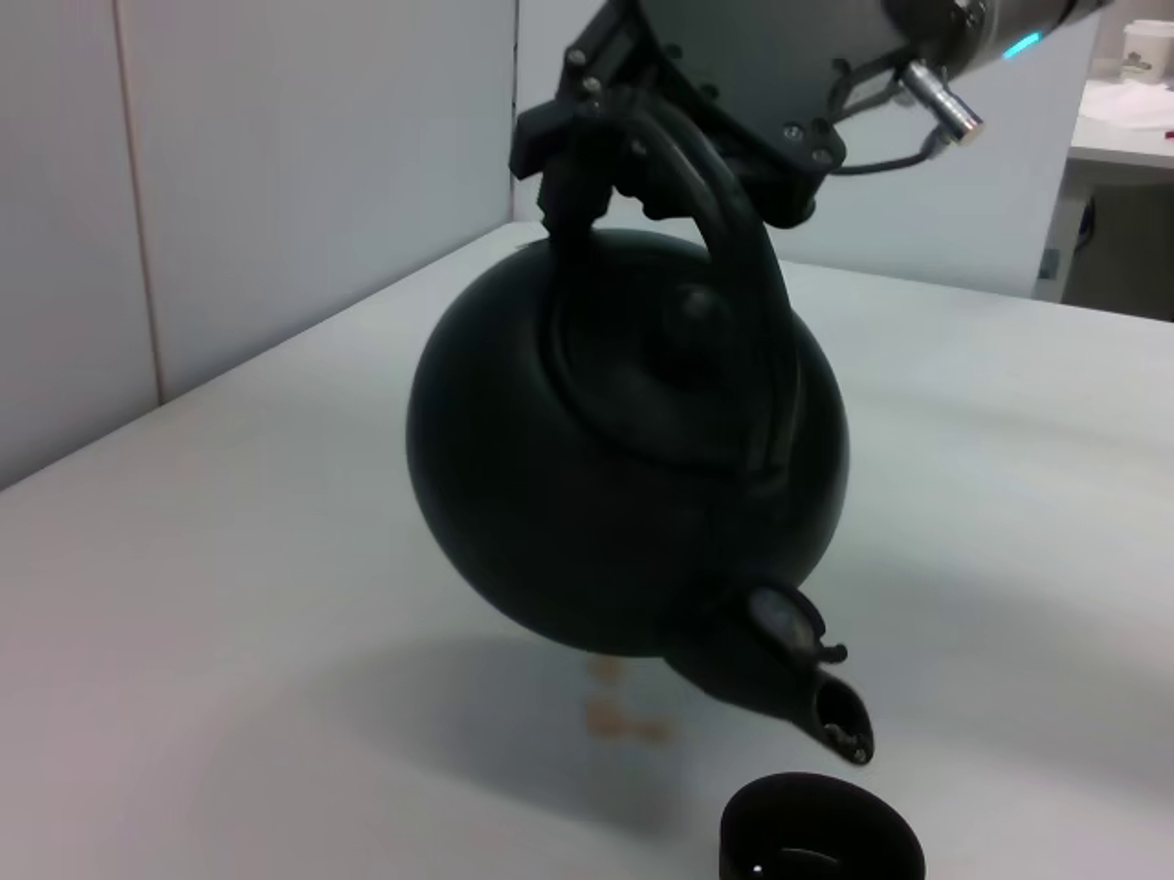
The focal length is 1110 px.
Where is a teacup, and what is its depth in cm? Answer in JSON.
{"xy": [820, 849], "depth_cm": 30.8}
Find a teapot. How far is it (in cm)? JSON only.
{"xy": [606, 477], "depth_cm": 26.9}
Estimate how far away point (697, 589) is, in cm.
27.2
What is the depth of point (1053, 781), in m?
0.35
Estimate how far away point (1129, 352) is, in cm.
69.5
